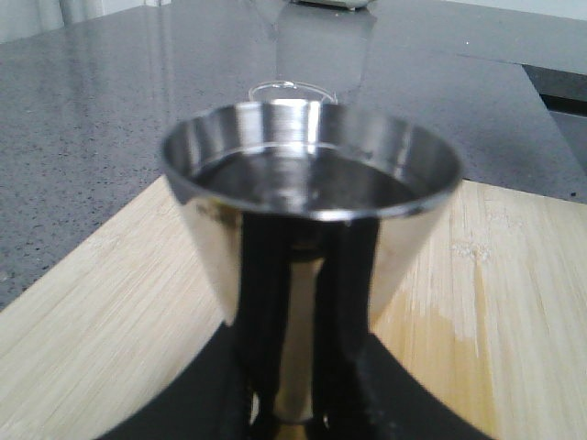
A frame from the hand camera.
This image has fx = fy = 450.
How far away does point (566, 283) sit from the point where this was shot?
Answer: 9.1 inches
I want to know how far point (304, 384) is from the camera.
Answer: 3.1 inches
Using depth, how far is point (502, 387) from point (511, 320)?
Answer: 1.6 inches
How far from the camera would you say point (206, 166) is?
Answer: 3.6 inches
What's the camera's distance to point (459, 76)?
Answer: 24.2 inches
